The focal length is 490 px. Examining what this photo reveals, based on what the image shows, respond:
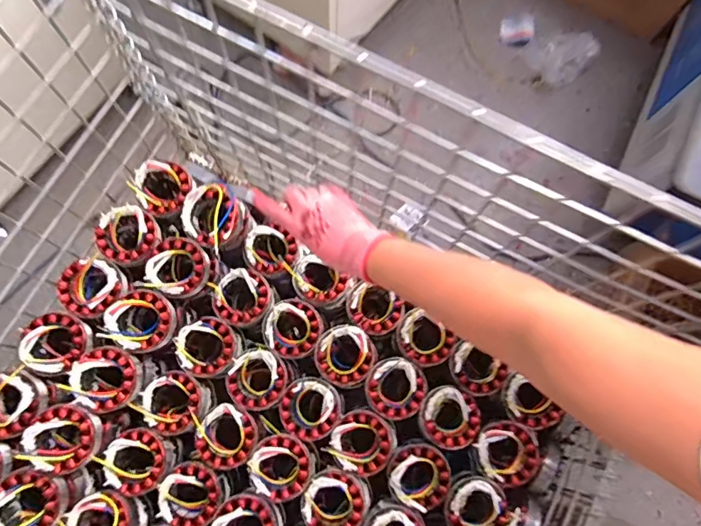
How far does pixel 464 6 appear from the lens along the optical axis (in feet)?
4.46

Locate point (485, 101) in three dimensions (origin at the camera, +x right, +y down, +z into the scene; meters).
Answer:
(0.369, -0.440, 1.330)

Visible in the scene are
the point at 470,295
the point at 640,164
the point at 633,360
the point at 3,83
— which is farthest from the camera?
the point at 640,164

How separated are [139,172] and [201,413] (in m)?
0.37

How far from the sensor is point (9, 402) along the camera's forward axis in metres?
0.68

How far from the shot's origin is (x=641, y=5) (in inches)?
50.16

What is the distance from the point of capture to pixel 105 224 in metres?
0.71

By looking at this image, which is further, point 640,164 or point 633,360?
point 640,164

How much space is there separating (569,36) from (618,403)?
1.32 meters

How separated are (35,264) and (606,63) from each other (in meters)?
1.38

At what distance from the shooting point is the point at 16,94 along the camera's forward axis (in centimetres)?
50.5

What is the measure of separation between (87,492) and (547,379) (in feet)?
2.18

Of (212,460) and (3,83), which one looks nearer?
(3,83)

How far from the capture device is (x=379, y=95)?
4.242ft

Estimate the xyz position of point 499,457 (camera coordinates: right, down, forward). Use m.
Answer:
(0.228, 0.298, 0.748)

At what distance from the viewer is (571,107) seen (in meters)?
1.29

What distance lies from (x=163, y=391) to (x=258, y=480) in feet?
0.63

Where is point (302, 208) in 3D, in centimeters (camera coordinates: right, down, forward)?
(-5.3, -6.1, 54.1)

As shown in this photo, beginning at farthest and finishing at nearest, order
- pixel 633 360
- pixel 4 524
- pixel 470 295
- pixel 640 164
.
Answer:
pixel 640 164, pixel 4 524, pixel 470 295, pixel 633 360

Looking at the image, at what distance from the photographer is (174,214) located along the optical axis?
0.75m

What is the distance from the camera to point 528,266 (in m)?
0.55

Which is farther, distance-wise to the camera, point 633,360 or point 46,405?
point 46,405

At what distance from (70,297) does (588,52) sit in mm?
1320
